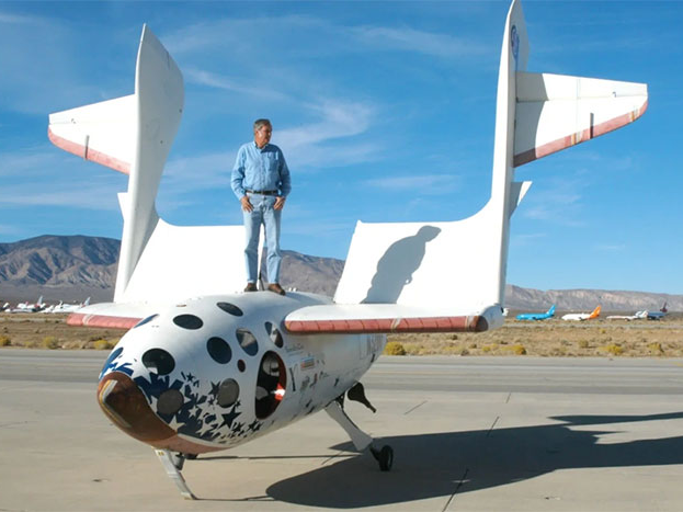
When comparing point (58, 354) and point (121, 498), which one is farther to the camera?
point (58, 354)

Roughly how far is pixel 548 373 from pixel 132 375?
21365 millimetres

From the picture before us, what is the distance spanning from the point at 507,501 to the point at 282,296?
3465 millimetres

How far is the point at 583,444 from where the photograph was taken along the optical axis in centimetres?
1217

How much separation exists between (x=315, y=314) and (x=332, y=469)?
278cm

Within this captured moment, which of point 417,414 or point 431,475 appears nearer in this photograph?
point 431,475

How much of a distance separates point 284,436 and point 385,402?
5.27 meters

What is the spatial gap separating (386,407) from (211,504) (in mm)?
8997

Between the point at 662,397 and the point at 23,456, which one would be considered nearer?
the point at 23,456

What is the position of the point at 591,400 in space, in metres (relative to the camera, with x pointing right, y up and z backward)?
(6.10, -3.53, -18.02)

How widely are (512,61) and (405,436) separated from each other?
21.6 feet

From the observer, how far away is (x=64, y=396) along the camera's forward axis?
61.5ft

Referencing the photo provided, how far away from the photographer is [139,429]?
6.61m

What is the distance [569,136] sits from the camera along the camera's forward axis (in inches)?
388

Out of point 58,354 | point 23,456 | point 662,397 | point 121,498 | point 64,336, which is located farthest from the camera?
point 64,336

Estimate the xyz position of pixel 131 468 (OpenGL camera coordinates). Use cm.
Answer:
(-290, -293, -1012)

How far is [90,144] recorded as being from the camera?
11566mm

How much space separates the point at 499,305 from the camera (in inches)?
353

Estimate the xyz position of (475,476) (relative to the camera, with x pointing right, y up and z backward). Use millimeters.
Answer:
(1736, -2862, -9575)

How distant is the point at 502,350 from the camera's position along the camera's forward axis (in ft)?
140

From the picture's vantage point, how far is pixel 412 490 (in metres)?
8.79

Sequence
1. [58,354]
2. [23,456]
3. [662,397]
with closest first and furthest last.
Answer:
[23,456] → [662,397] → [58,354]

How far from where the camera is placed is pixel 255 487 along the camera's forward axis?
29.2ft
